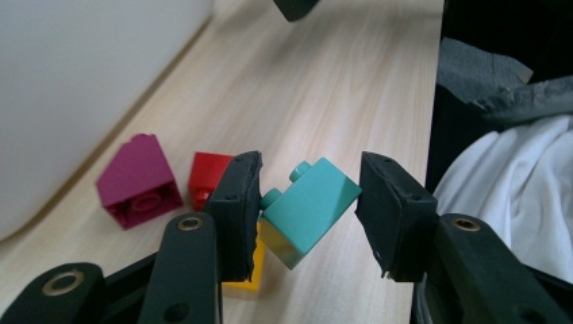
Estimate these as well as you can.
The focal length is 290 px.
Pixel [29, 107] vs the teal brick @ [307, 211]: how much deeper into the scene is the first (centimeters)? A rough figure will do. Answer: By about 3 centimetres.
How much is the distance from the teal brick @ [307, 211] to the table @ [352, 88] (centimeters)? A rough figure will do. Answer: Close to 17 centimetres.
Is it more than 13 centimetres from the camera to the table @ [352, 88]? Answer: Yes.
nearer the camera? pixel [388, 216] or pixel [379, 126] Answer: Pixel [388, 216], I think.
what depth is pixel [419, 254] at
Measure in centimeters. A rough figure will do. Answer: Estimated at 7 centimetres.
